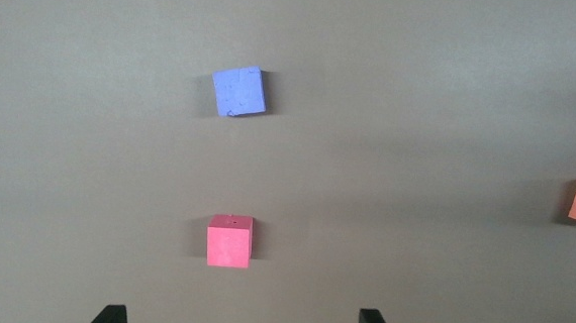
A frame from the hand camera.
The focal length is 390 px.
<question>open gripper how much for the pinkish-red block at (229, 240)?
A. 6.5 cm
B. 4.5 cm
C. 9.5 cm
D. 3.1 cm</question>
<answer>A</answer>
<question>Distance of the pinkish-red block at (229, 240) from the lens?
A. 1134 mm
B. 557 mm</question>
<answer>B</answer>
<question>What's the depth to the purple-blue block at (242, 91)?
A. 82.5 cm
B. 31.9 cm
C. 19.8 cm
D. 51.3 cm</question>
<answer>D</answer>
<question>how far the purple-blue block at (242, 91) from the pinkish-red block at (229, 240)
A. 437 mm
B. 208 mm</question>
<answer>B</answer>
